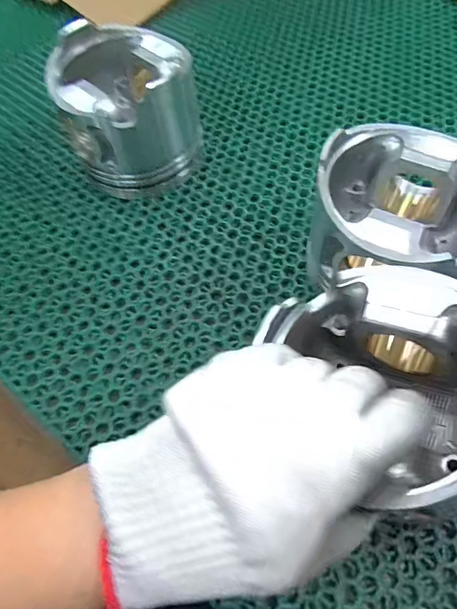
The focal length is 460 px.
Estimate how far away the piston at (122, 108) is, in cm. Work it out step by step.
Edge pixels: (122, 25), (122, 199)
Physical span ≈ 14.9 cm
Apparent span = 199 - 25 = 174 px
Distance from the camera = focal length × physical span / apparent span = 460 × 14.9 / 174 = 39.4 cm
